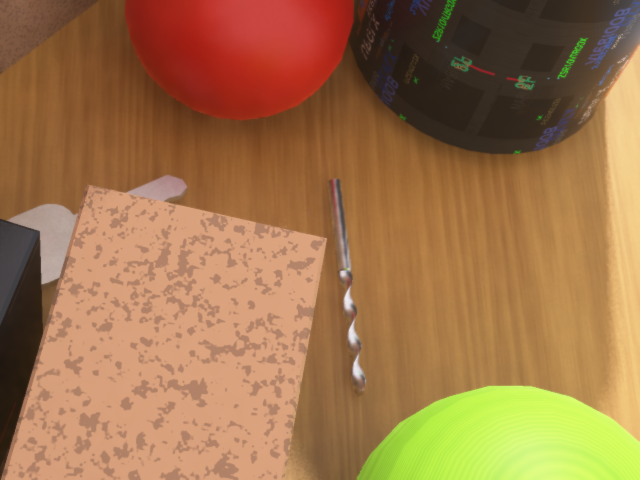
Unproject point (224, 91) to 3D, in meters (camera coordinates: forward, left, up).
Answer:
(0.333, 0.025, 0.038)

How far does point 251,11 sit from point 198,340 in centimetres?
9.6

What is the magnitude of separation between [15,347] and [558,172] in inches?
6.84

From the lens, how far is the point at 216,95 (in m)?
0.336

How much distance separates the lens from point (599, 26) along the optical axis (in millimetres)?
320

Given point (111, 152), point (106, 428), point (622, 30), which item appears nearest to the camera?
point (106, 428)

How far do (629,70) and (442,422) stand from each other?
174 mm

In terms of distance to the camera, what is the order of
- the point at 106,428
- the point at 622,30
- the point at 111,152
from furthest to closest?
the point at 111,152, the point at 622,30, the point at 106,428

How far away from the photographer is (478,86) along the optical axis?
1.128 feet

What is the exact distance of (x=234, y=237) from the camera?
277 millimetres

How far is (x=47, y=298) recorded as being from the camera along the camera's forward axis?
332 millimetres

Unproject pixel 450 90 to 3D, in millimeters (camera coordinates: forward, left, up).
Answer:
(349, -35, 40)

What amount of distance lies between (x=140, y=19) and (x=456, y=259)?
108 millimetres

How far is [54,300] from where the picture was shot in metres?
0.264

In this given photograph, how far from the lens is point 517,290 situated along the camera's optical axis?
1.174ft

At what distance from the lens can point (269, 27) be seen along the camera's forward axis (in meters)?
0.324

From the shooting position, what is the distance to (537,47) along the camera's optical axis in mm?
326

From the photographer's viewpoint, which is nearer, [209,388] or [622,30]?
[209,388]

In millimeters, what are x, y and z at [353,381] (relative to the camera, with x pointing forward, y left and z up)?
(334, -9, -37)

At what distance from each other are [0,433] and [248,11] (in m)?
0.118

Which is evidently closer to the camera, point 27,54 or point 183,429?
point 183,429

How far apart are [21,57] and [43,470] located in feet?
0.507
